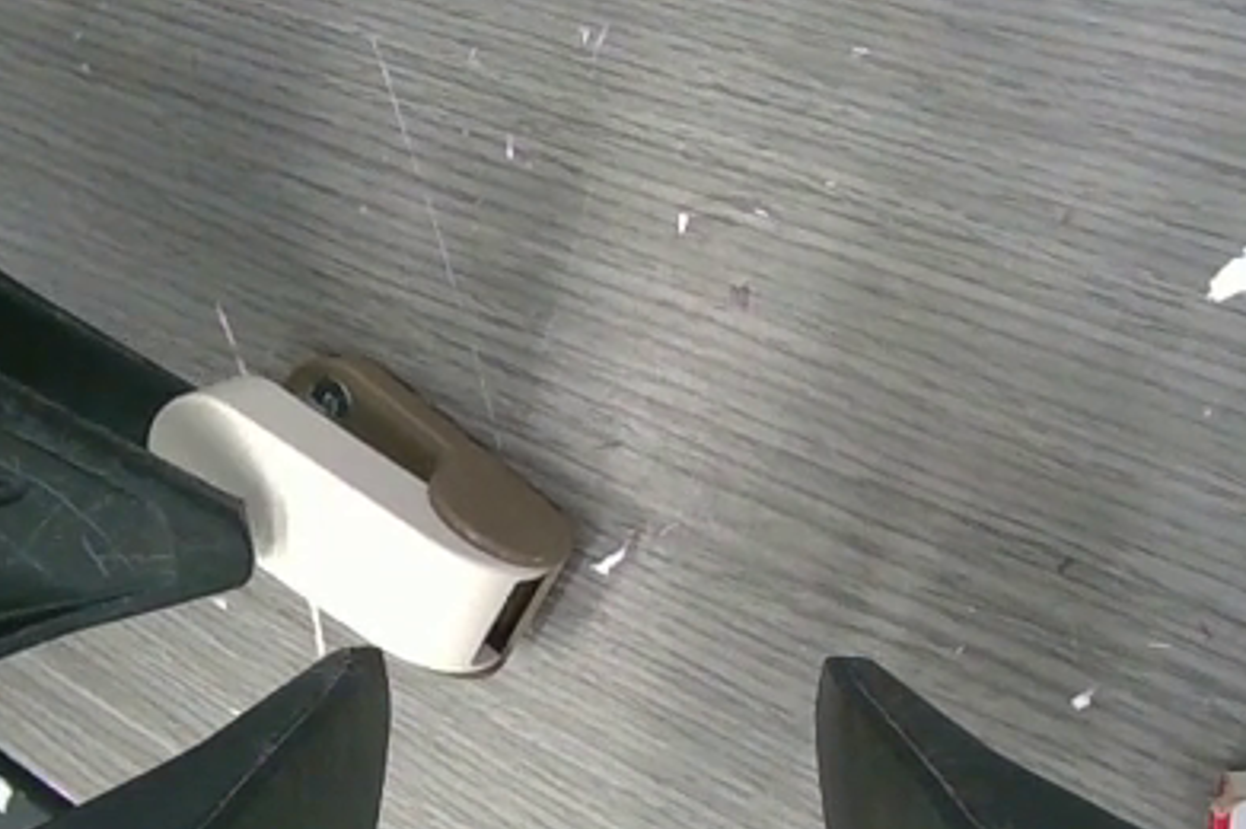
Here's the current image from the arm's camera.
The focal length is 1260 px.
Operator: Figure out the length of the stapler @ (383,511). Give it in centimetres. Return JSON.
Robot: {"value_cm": 6.3}
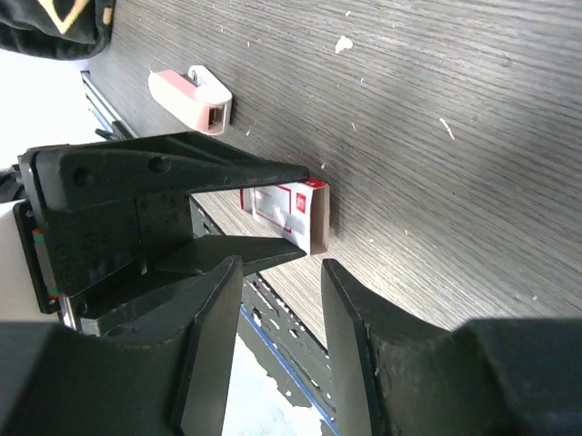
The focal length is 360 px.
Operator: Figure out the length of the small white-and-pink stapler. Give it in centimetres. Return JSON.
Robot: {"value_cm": 6.2}
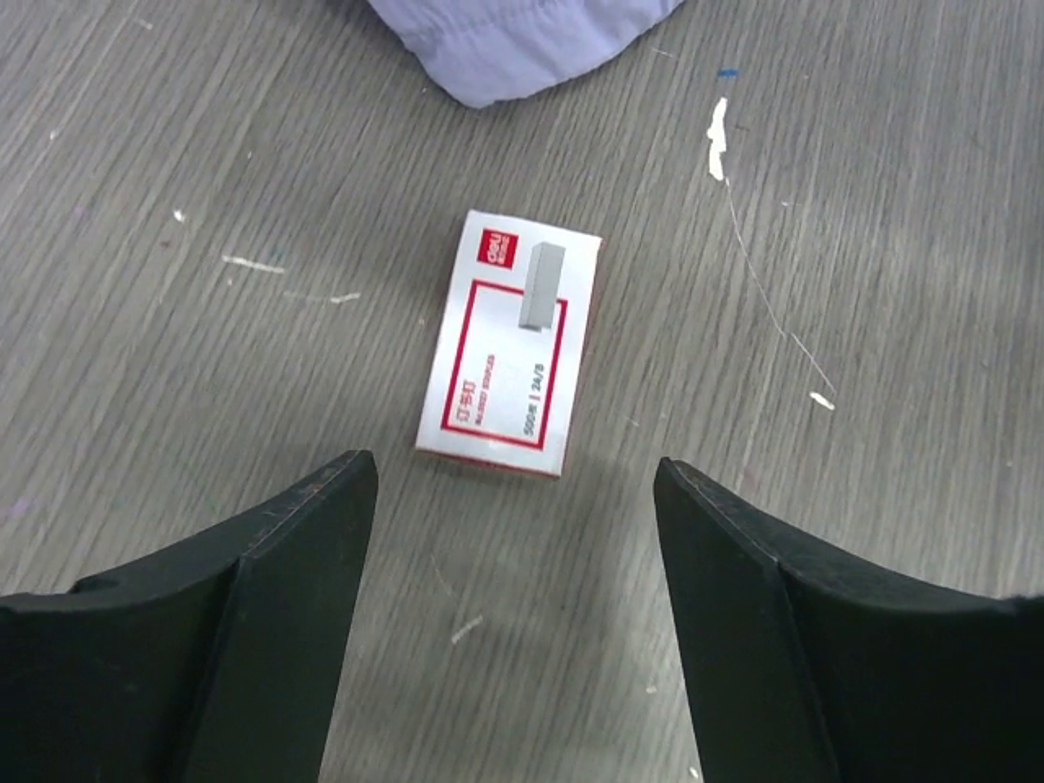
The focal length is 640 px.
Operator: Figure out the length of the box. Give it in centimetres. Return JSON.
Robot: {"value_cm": 6.8}
